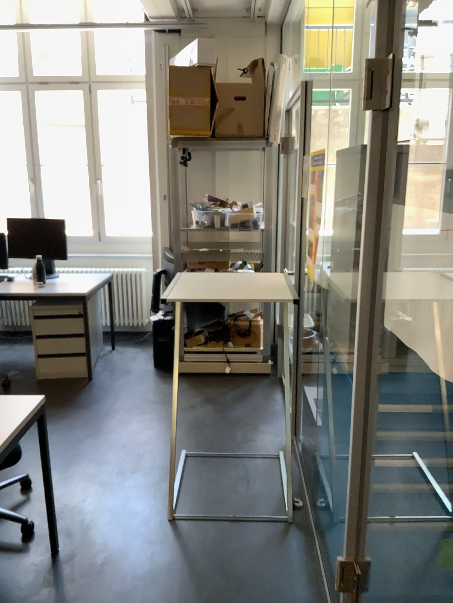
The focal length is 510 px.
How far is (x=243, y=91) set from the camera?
3682mm

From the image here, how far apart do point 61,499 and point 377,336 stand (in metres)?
1.92

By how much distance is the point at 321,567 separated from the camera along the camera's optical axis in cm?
213

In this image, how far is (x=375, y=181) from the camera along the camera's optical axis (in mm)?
1320

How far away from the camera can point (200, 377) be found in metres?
4.18

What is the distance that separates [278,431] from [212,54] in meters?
3.18

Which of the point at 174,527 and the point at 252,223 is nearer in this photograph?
the point at 174,527

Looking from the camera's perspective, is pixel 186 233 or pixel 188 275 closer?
pixel 188 275

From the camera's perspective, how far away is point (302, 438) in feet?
10.1

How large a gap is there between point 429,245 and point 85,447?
8.61ft

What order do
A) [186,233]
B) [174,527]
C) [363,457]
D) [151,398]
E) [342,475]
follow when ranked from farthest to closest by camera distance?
[186,233] > [151,398] > [174,527] > [342,475] > [363,457]

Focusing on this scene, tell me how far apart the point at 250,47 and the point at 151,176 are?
1.39 meters

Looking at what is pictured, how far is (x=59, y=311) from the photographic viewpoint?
13.4 feet

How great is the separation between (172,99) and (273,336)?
1990 mm

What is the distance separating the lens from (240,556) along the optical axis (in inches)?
86.1

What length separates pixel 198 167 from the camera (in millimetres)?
4605

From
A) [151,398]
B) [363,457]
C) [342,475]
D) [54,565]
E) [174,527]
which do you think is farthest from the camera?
[151,398]

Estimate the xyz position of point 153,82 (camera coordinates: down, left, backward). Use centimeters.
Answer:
(-186, 63, -444)

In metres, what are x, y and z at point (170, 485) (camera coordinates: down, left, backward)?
(1.00, 0.29, -2.67)

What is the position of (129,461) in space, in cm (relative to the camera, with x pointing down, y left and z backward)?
(95, 55, -290)

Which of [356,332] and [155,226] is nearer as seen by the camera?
[356,332]

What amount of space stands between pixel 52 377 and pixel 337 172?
10.0ft

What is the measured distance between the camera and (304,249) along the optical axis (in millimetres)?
2645
